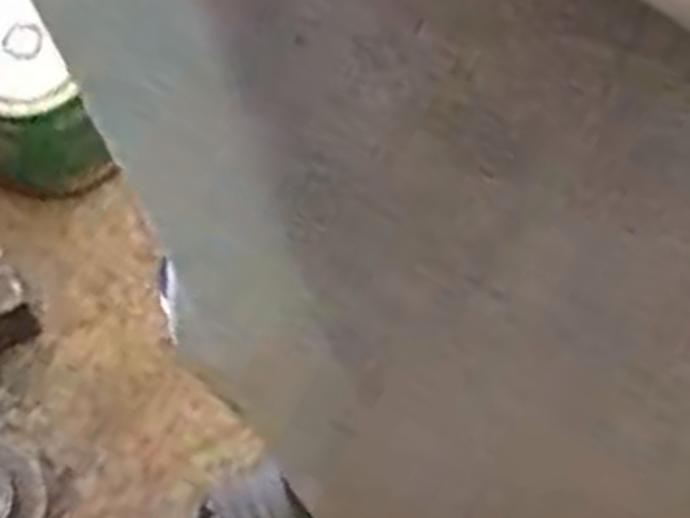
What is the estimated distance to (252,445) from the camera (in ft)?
4.220

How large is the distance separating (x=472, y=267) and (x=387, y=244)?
0.063ft

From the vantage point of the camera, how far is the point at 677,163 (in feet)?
0.741

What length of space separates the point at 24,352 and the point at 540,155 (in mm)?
1162

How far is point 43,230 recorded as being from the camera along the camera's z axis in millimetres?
1413

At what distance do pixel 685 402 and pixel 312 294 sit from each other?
0.285 feet

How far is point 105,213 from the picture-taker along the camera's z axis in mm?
1379

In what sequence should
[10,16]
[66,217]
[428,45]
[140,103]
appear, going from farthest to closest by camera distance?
[66,217]
[10,16]
[140,103]
[428,45]

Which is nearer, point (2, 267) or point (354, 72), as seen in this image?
point (354, 72)

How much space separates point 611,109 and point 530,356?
6.9cm

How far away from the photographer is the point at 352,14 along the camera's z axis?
0.743ft

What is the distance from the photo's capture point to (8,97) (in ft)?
4.083

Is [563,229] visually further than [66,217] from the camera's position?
No

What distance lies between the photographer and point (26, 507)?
4.128 ft

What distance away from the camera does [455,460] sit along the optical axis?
0.310 meters

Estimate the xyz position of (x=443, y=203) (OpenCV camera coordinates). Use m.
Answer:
(0.020, -0.011, 0.252)

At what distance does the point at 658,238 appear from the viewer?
0.237 metres

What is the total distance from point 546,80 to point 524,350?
7.1 centimetres

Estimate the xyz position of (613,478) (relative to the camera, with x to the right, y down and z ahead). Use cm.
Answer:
(6.2, 5.1, 29.1)

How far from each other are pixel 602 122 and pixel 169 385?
113.4cm

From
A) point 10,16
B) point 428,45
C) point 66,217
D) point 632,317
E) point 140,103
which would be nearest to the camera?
point 428,45

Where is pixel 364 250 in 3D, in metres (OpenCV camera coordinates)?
(0.004, -0.002, 0.271)

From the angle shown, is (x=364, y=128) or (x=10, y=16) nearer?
(x=364, y=128)
